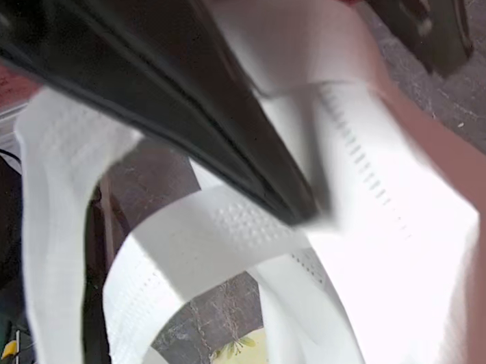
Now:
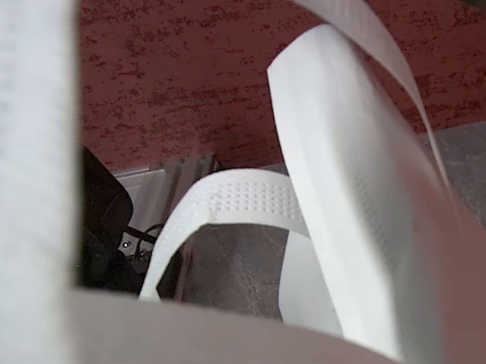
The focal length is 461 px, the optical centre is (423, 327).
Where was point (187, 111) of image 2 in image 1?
hidden
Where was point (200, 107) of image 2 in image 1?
hidden
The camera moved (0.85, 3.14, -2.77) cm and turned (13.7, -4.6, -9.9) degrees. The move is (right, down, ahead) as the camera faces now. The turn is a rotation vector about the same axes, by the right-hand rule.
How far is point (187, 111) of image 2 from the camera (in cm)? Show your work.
Same point in image 1: hidden, so can't triangulate
Depth by eye ~ 61.5 cm
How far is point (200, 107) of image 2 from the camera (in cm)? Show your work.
Same point in image 1: hidden, so can't triangulate
Depth by eye ~ 61.5 cm
